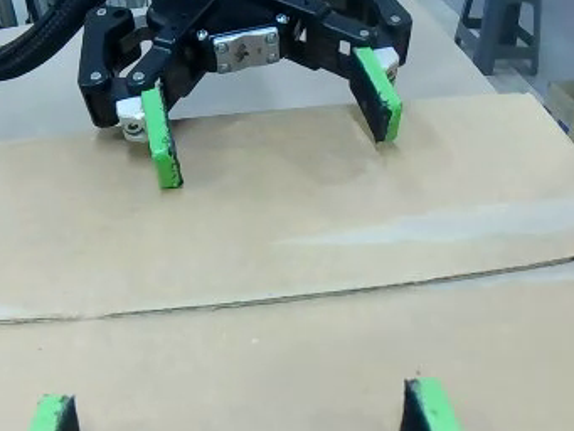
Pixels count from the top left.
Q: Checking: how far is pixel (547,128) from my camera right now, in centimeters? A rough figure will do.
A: About 27 centimeters.
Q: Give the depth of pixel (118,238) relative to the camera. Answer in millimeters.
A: About 212 millimeters.
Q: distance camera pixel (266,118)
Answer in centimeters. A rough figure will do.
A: About 27 centimeters.
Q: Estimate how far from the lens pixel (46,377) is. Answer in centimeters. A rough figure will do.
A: About 16 centimeters.
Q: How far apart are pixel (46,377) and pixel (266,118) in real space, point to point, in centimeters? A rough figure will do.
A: About 16 centimeters.
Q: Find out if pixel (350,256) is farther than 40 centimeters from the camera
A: No.
